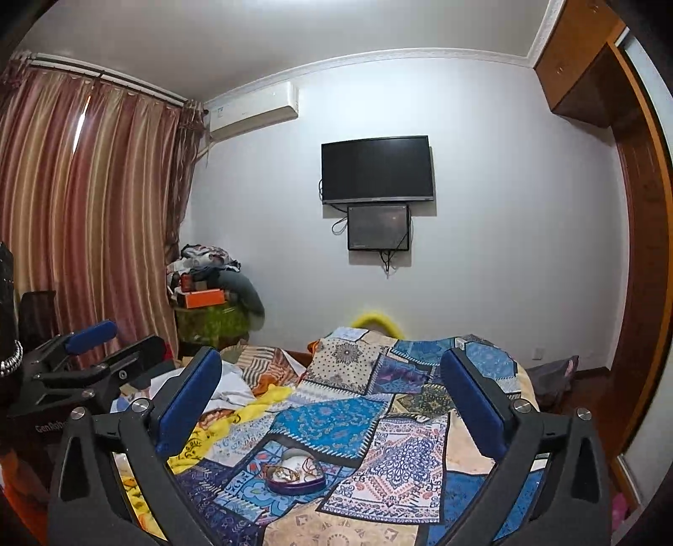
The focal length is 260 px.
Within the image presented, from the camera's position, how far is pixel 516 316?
1.391 metres

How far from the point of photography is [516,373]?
2.241 ft

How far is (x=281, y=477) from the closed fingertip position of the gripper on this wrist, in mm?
378

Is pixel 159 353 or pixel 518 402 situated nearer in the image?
pixel 518 402

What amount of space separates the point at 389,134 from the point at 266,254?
1.262 metres

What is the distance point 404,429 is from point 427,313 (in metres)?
1.233

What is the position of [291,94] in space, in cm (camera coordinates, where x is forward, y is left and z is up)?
(161.2, 28.1, 140.5)

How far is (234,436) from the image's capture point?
48.8cm

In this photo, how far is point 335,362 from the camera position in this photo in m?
0.867

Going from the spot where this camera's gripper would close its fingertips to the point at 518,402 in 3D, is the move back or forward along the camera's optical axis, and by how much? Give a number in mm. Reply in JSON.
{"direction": "back", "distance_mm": 65}

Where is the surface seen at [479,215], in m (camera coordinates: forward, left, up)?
(1.415, -0.961, 0.395)

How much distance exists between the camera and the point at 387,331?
5.518 feet

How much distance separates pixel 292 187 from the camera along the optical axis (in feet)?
5.991

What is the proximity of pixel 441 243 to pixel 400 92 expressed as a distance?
1138 millimetres

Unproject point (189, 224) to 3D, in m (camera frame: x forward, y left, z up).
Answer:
(2.204, 1.323, 0.516)

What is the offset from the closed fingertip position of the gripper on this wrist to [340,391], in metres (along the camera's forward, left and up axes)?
(0.647, -0.040, -0.328)

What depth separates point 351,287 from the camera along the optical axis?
5.779 ft

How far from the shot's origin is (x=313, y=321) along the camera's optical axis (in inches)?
74.19

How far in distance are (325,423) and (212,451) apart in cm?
27.8

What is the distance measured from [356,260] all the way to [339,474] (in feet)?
4.748

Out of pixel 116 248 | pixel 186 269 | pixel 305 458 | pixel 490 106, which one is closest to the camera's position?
pixel 305 458

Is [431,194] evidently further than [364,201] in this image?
No

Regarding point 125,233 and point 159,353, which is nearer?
point 159,353

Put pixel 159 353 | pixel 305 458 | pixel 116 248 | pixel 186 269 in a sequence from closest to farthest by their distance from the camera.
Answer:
1. pixel 159 353
2. pixel 305 458
3. pixel 116 248
4. pixel 186 269

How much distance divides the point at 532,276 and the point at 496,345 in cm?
52.2

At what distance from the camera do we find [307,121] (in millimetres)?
1724

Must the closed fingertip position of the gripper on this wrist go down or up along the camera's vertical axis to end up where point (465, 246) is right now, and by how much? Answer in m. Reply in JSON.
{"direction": "up", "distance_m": 0.234}
